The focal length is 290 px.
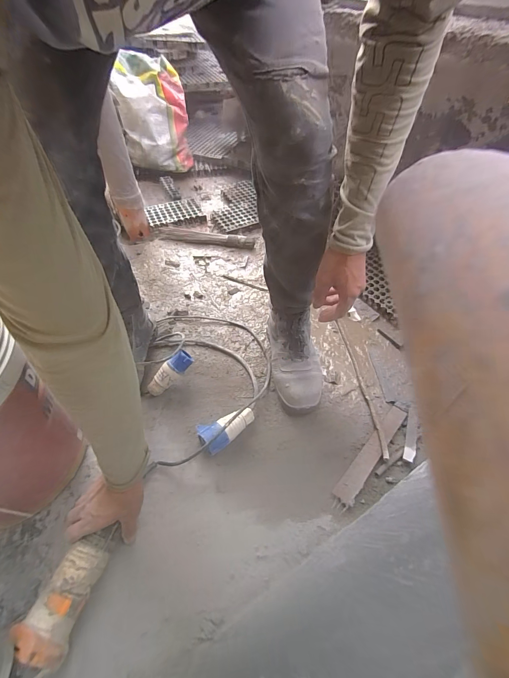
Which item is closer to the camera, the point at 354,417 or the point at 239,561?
the point at 239,561

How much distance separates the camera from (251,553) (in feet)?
1.584

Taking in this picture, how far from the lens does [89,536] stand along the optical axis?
0.448 meters

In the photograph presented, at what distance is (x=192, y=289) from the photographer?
2.986 feet

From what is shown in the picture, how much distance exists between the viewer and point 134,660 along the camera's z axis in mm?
404

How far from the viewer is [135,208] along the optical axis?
1025mm

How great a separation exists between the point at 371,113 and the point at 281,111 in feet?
0.364

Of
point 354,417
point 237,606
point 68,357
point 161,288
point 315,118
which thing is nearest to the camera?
point 68,357

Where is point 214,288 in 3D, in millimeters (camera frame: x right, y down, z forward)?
(-124, -157, 913)

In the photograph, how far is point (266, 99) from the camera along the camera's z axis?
329mm

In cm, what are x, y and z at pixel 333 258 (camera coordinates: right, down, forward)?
(12.0, -12.2, 44.2)

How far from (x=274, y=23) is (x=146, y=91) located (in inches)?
49.40

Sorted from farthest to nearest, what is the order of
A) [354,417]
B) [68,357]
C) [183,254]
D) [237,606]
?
[183,254]
[354,417]
[237,606]
[68,357]

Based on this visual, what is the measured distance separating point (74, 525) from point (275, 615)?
332 mm

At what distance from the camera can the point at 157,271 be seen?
3.202ft

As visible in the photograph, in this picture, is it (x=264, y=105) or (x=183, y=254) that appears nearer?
(x=264, y=105)

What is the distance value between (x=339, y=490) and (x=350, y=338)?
38.4cm

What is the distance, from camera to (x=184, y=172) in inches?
55.00

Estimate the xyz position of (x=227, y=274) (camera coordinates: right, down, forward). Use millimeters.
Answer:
(-89, -213, 955)

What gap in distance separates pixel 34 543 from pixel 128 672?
251 millimetres

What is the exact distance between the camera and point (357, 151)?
0.376 meters

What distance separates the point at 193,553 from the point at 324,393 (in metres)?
0.400

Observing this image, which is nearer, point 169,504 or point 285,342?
point 169,504
